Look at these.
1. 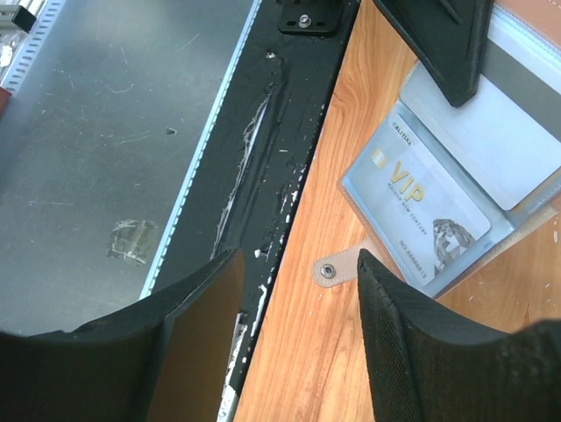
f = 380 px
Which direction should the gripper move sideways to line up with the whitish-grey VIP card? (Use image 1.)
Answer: Right.
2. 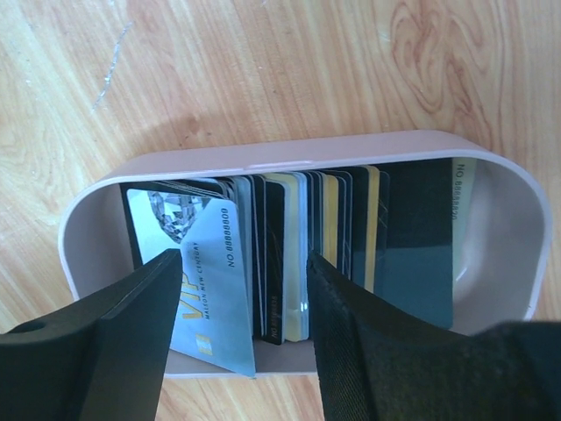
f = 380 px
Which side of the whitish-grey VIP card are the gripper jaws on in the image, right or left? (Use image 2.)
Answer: Right.
